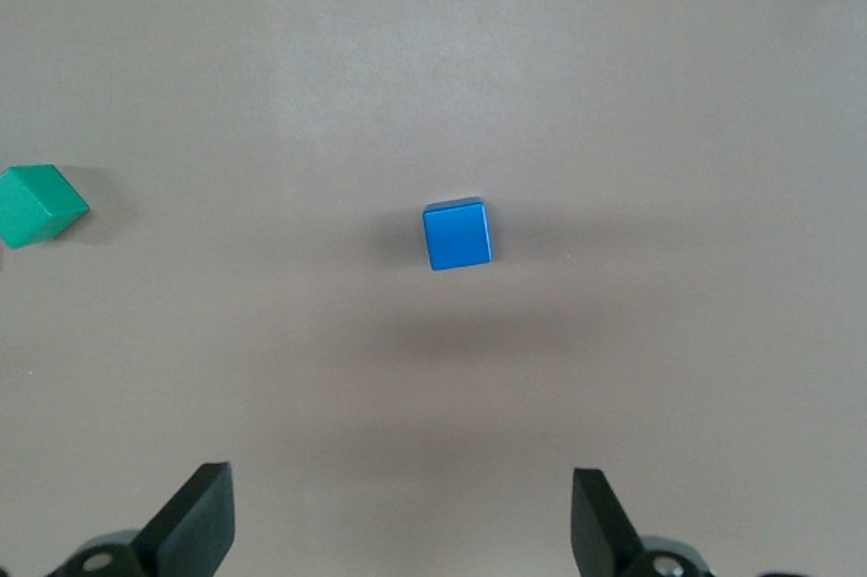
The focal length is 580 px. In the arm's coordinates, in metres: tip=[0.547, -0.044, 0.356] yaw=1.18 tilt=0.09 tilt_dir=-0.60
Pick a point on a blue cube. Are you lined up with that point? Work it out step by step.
Blue cube: pixel (457, 234)
Going straight down, the gripper lands at: (435, 266)
Offset right in the picture ~ 0.018 m
Offset up in the picture ~ 0.026 m
Picture right, in the arm's axes = (cos(yaw), sin(yaw)) = (cos(1.18), sin(1.18)) = (0.381, 0.925)
Picture up, in the arm's axes = (-sin(yaw), cos(yaw)) = (-0.925, 0.381)
Move = offset right * picture right + offset up * picture up = 0.018 * (0.381, 0.925) + 0.026 * (-0.925, 0.381) = (-0.017, 0.027) m
Target = tip + move = (0.547, -0.044) + (-0.017, 0.027) = (0.530, -0.017) m
Distance to move = sqrt((-0.017)**2 + 0.027**2) = 0.032 m
Lined up (within 0.02 m)? 0.032 >= 0.02, so no
